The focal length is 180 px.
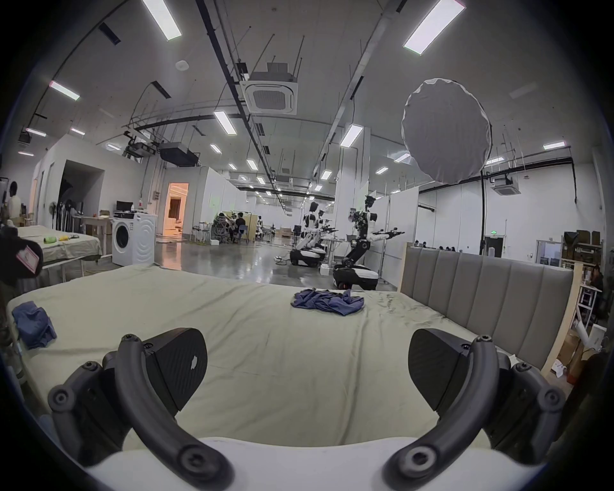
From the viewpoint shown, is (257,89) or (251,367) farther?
(257,89)

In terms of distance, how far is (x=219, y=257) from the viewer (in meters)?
4.230

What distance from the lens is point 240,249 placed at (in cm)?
584.2

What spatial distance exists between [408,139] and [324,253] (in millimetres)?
3941

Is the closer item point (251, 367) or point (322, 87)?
point (251, 367)

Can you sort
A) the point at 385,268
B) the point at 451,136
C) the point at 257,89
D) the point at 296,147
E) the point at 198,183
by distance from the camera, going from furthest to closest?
the point at 296,147 → the point at 198,183 → the point at 385,268 → the point at 257,89 → the point at 451,136

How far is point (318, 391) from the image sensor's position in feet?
1.050

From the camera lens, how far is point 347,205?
253.31 inches

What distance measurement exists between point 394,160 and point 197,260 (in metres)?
8.610

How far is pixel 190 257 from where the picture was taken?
3.715m

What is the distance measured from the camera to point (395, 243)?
3.110m

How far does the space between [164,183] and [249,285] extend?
27.154ft

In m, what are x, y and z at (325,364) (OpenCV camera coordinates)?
(0.051, 0.318, 0.424)

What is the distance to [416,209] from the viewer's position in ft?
8.238

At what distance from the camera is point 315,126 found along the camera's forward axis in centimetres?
633.9

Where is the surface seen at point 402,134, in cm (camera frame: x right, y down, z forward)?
(84.3, -98.3, 126.7)

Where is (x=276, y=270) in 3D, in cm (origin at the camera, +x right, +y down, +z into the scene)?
(-62.5, 50.8, 374.5)

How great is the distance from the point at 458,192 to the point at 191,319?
31.822ft

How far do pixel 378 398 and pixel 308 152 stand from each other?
29.646ft

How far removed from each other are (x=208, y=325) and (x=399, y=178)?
988.8cm

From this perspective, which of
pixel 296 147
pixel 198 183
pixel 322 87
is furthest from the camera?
pixel 296 147

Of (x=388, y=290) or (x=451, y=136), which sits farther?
(x=388, y=290)

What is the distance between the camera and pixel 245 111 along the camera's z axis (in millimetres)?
3902
